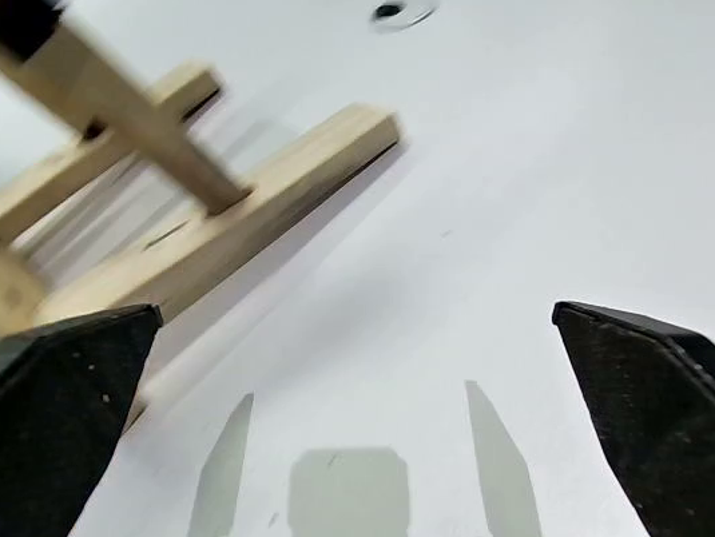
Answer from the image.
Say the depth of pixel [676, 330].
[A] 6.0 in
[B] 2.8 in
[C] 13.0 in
B
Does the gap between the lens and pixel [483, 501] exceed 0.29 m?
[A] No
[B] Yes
A
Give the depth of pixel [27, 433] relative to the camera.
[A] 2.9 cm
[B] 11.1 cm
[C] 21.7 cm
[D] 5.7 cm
D
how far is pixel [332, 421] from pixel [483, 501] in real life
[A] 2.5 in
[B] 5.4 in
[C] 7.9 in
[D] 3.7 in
A
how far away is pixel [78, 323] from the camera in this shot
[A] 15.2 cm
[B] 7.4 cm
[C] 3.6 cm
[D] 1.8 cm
B
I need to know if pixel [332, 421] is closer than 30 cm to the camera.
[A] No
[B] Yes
B
